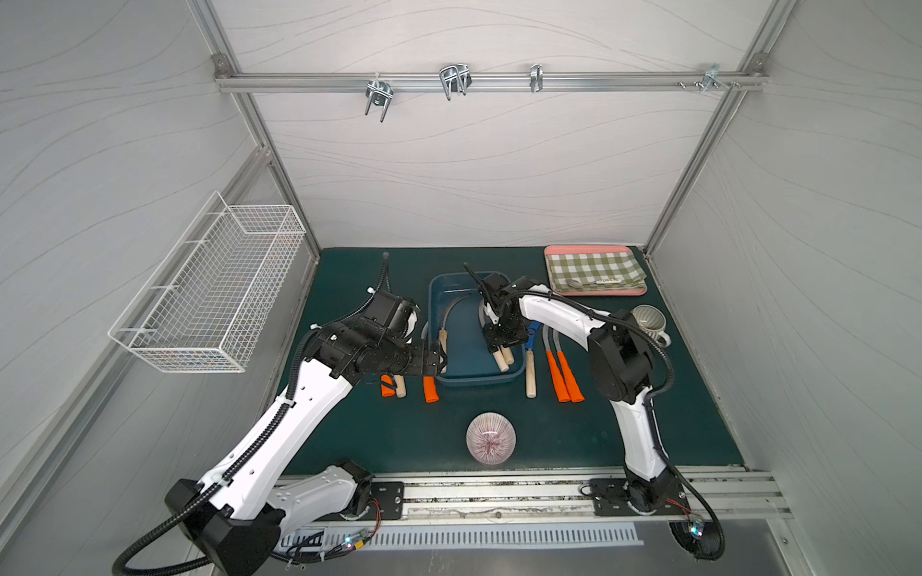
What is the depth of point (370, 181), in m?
1.054
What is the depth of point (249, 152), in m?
0.902
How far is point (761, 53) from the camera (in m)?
0.779
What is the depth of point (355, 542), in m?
0.695
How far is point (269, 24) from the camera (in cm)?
75.7
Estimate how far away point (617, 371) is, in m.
0.554
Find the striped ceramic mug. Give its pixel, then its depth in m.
(651, 319), 1.025 m
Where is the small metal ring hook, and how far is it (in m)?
(536, 80), 0.796 m
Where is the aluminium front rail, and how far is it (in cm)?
(724, 493), 77.8 cm
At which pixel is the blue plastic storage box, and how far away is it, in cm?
(455, 307), 107.9 cm
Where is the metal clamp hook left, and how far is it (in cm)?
(378, 92), 81.2 cm
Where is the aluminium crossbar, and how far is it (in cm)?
(462, 80), 74.9 cm
